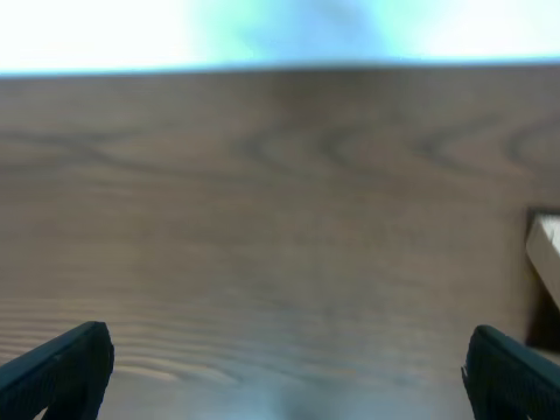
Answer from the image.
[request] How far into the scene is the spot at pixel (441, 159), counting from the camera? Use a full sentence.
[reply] Along the camera's viewing axis, the spot at pixel (441, 159) is 41.4 centimeters out.
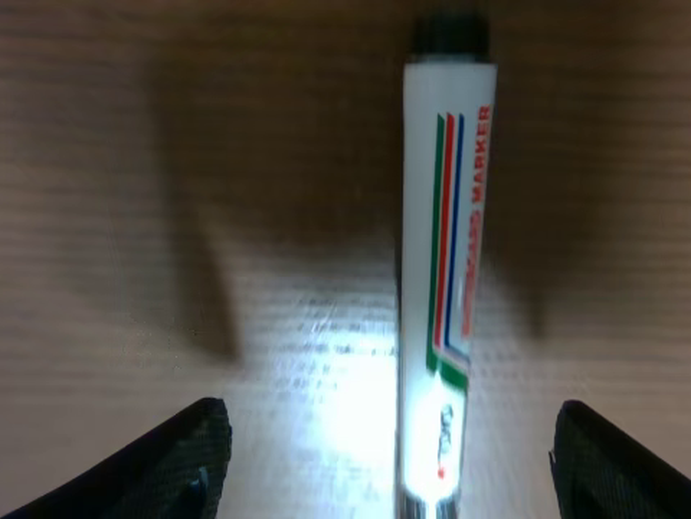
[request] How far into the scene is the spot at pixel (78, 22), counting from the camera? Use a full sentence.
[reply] Along the camera's viewing axis, the spot at pixel (78, 22) is 8.5 centimeters out.
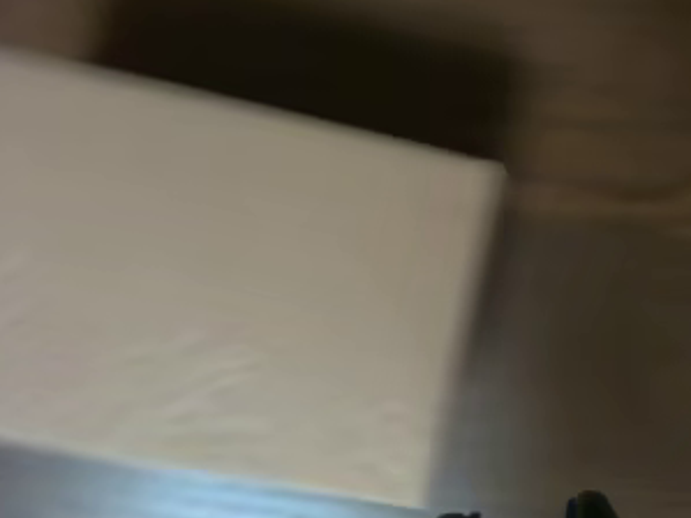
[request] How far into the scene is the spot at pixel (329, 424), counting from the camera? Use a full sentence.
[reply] Along the camera's viewing axis, the spot at pixel (329, 424) is 29.0 centimeters out.
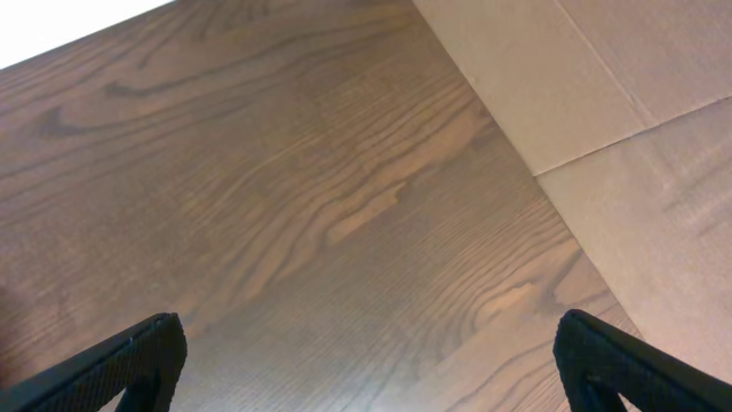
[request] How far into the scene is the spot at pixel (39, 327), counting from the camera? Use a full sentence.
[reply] Along the camera's viewing axis, the spot at pixel (39, 327) is 35.9 centimeters out.
